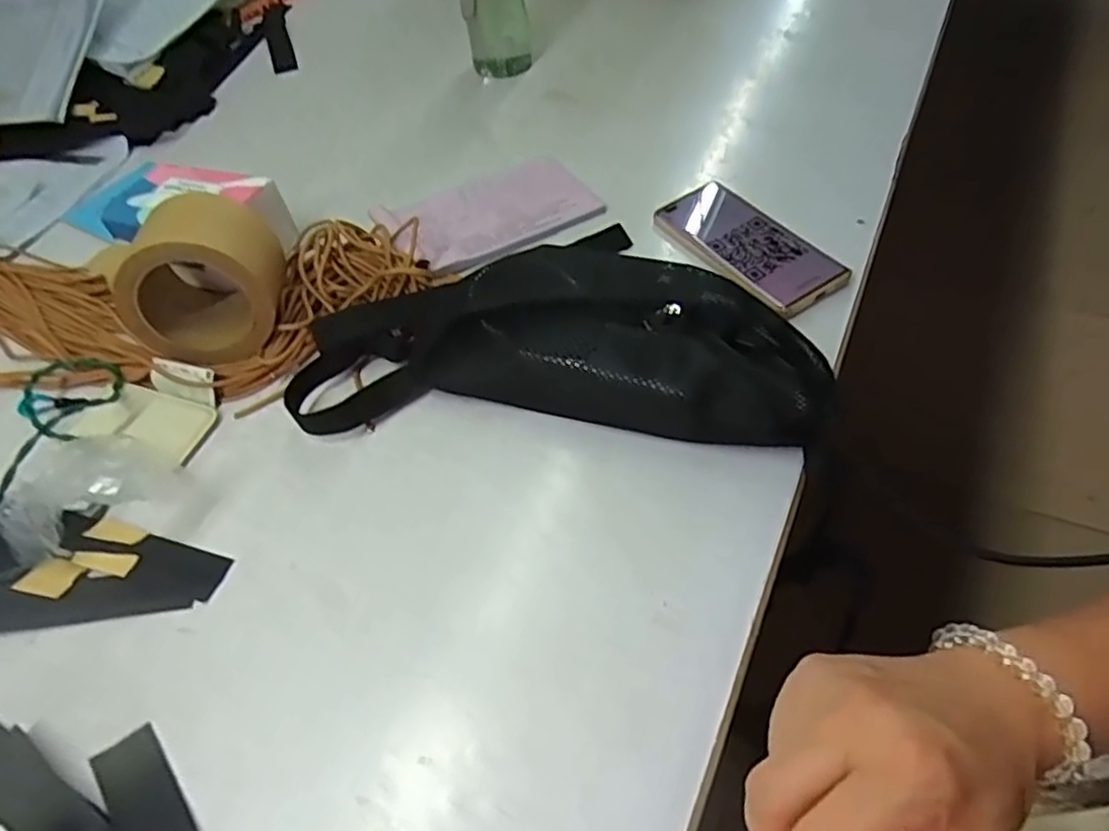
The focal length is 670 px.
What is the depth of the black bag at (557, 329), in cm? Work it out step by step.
Edge pixels: (286, 387), (832, 400)
Actual span ≈ 40.8 cm
Apparent span = sqrt((832 - 286)^2 + (400 - 387)^2) = 546 px
Distance = focal length * actual span / apparent span = 670 * 40.8 / 546 = 50.1 cm
